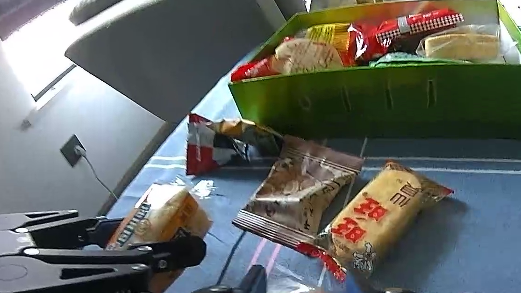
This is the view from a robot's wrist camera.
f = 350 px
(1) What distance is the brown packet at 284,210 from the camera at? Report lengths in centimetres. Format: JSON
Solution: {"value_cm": 24.4}
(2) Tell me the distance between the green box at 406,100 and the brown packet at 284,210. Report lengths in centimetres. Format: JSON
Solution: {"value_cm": 13.0}
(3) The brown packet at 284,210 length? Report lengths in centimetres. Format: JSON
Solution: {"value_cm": 8.5}
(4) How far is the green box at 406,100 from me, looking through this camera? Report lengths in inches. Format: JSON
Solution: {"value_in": 10.4}
